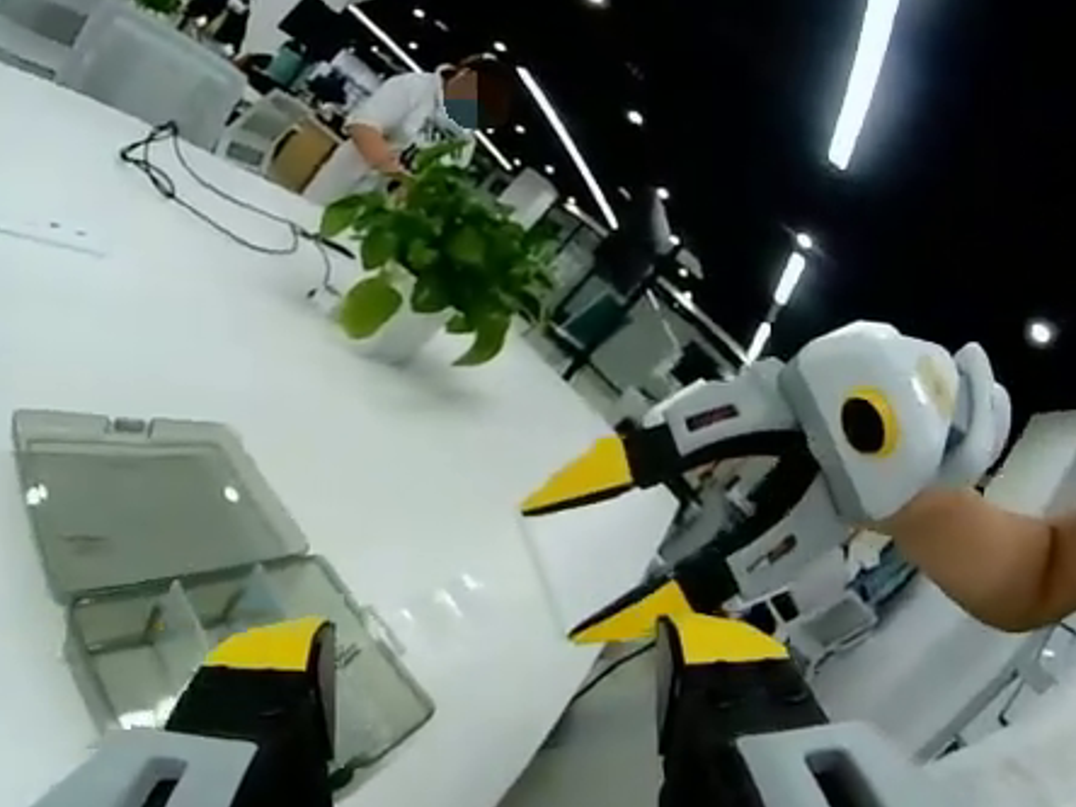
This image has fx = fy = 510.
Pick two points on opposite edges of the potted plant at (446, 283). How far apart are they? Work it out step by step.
Actual size ≈ 28.9 cm
Edges: (370, 193), (500, 347)
Apparent size = √((500 − 370)² + (347 − 193)²) = 202 px
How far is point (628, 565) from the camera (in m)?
0.794
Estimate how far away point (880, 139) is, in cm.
213.1
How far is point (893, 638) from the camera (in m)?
1.654
